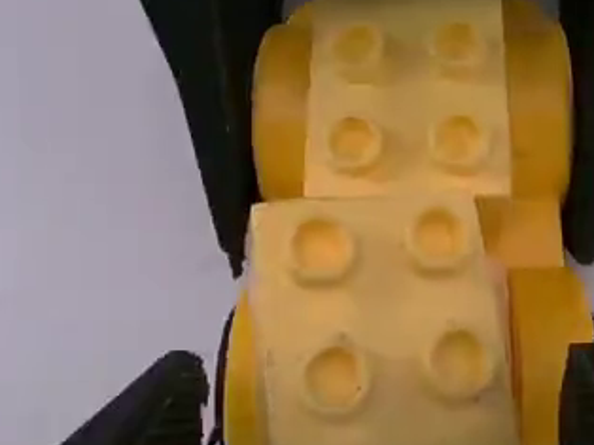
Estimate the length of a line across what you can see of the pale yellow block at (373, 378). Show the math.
Real size ≈ 3.2 cm
Endpoints: (264, 388), (509, 367)
Size in the image = √((509 − 264)² + (388 − 367)²) = 246 px
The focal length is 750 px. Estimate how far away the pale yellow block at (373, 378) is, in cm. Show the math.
Distance from the camera = focal length × real size ÷ size in the image = 750 × 3.2 ÷ 246 = 9.8 cm
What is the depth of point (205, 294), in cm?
15.0
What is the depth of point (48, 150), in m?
0.166
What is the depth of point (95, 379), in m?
0.145
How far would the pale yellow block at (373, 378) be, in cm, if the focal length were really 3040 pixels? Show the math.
Distance from the camera = focal length × real size ÷ size in the image = 3040 × 3.2 ÷ 246 = 39.5 cm
